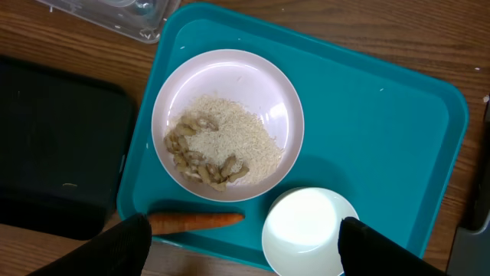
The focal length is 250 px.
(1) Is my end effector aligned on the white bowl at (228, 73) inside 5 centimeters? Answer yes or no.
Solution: yes
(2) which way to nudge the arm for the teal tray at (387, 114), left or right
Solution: I'm going with right.
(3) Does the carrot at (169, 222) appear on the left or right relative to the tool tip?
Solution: From what I can see, left.
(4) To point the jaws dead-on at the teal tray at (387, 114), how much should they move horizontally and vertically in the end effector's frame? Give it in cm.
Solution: It's 19.0 centimeters to the right and 4.5 centimeters down in the gripper's frame.
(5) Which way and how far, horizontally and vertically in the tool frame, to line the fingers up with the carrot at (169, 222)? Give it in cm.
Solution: The in-plane displacement from the gripper axis to the carrot at (169, 222) amounts to 9.2 centimeters to the left and 15.1 centimeters down.
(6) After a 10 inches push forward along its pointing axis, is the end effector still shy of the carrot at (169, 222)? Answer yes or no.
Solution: no
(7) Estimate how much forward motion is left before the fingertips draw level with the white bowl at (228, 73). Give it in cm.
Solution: 24.6 centimeters.
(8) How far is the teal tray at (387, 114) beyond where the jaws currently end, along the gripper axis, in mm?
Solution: Close to 243 millimeters.
